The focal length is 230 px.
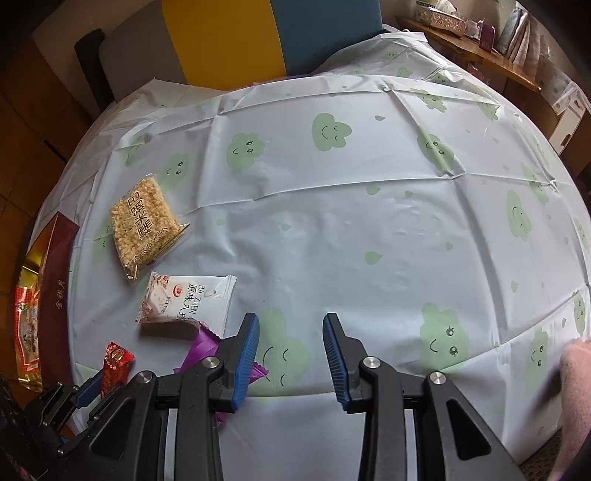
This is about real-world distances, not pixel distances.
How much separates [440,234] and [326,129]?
0.530 ft

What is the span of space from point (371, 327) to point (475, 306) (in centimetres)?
9.1

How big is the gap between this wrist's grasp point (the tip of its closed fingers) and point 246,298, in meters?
0.051

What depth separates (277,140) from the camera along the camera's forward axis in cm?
22.5

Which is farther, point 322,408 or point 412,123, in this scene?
point 412,123

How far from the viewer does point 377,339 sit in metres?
0.140

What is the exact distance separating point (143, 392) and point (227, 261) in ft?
0.435

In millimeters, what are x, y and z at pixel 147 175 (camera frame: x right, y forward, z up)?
(-192, 245, 111)

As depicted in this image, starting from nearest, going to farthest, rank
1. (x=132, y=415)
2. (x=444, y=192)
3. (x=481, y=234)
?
(x=132, y=415) → (x=481, y=234) → (x=444, y=192)

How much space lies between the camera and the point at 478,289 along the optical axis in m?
0.136

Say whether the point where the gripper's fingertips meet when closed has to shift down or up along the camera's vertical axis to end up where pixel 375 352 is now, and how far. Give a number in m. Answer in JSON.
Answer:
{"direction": "down", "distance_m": 0.028}

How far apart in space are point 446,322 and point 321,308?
3.80 inches

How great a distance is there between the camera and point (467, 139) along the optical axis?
0.190 metres

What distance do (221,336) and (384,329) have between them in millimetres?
116

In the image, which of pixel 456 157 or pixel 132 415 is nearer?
pixel 132 415

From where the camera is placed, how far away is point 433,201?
0.561ft

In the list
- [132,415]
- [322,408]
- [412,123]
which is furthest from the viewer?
[412,123]

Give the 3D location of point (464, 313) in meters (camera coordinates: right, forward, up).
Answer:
(0.133, 0.133, -0.043)

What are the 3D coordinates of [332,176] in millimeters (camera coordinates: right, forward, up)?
(38, 196, 74)

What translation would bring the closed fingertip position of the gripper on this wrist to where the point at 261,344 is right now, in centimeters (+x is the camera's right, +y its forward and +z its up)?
(-2.2, 2.3, -2.5)

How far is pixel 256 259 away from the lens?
177mm

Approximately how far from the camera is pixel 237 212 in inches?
7.75

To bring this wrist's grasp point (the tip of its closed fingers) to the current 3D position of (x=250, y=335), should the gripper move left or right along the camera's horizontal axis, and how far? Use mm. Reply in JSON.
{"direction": "left", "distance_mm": 20}

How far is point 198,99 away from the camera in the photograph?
55.6 cm

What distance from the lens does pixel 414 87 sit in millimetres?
235

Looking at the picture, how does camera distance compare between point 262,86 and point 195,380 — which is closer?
point 195,380

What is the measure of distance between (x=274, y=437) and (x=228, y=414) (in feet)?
0.124
